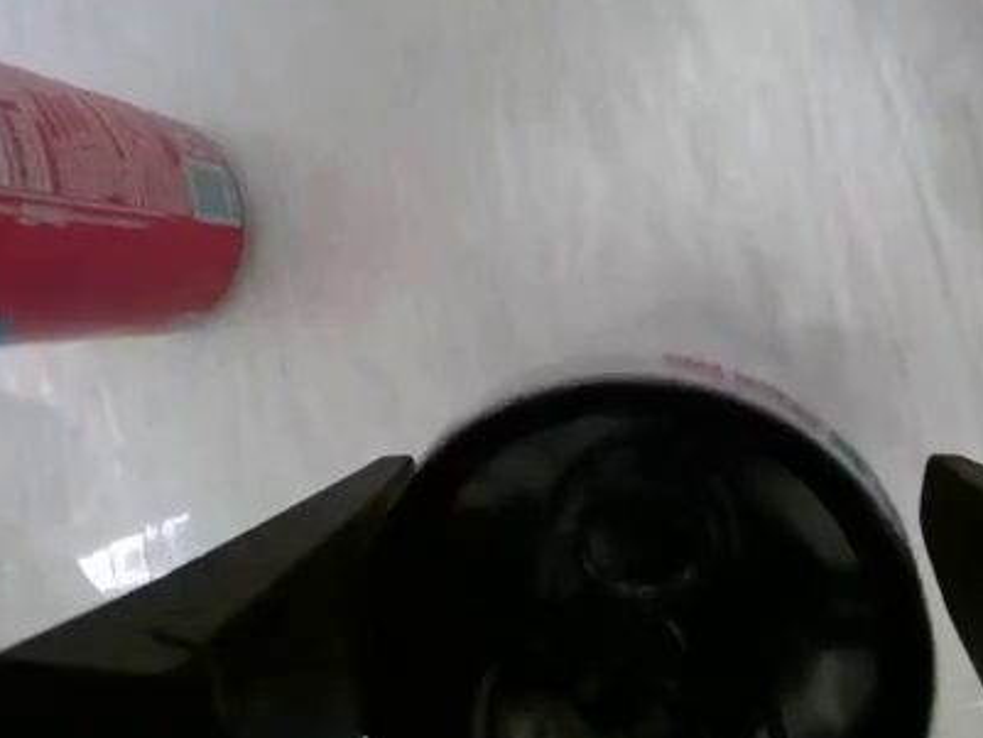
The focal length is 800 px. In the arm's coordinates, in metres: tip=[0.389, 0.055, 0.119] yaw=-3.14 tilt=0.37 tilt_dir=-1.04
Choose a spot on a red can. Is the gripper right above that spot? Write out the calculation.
Red can: at (33, 209)
Going straight down, the gripper lands at: (719, 422)
Error right in the image ≈ -0.134 m
Error up in the image ≈ 0.048 m
Image right, in the arm's axes = (cos(yaw), sin(yaw)) = (cos(-3.14), sin(-3.14)) = (-1.000, -0.002)
Image up, in the arm's axes = (-sin(yaw), cos(yaw)) = (0.002, -1.000)
Move = error right × image right + error up × image up = -0.134 × (-1.000, -0.002) + 0.048 × (0.002, -1.000) = (0.134, -0.048) m
New position = tip + move = (0.389, 0.055) + (0.134, -0.048) = (0.523, 0.007) m
Length of the move = √(0.134² + (-0.048)²) = 0.142 m
Lined up (within 0.02 m)? 0.142 ≥ 0.02, so no
